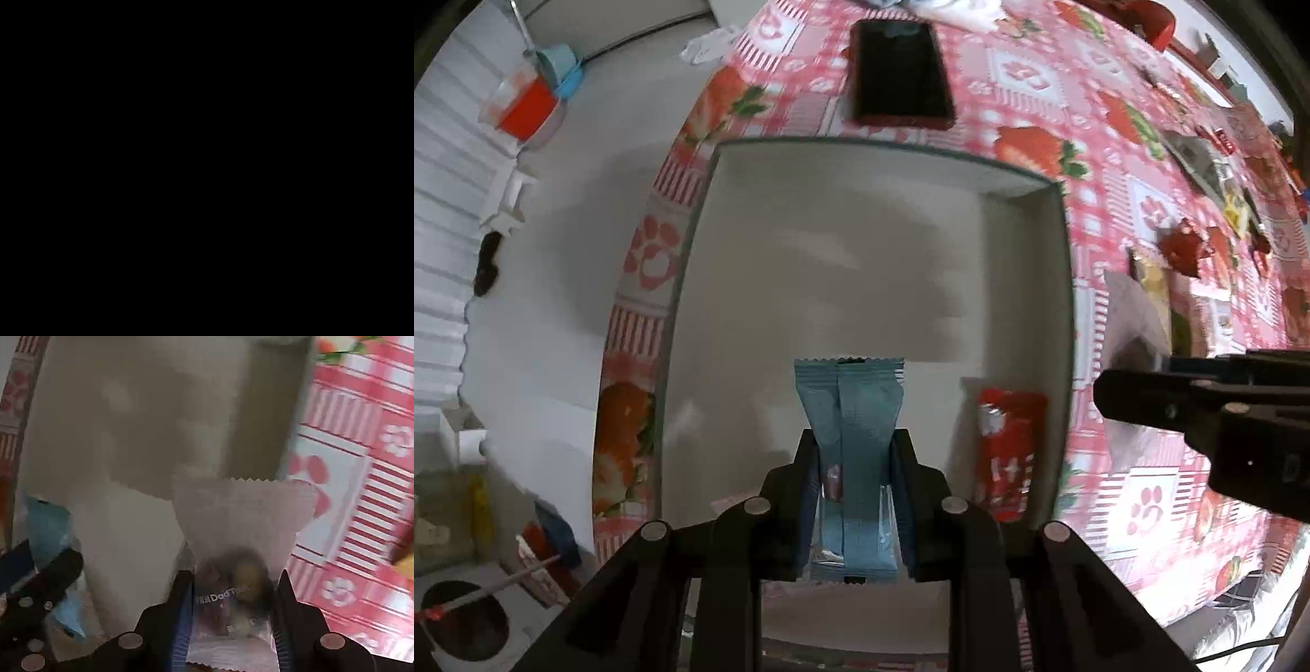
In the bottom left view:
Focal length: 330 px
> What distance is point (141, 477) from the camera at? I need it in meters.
roughly 0.229 m
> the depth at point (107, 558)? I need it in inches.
roughly 9.8 in
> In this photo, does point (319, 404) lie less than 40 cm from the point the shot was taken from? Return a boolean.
true
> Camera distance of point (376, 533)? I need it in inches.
roughly 6.8 in
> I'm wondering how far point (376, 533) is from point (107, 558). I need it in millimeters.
roughly 196 mm
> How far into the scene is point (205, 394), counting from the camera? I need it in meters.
roughly 0.204 m
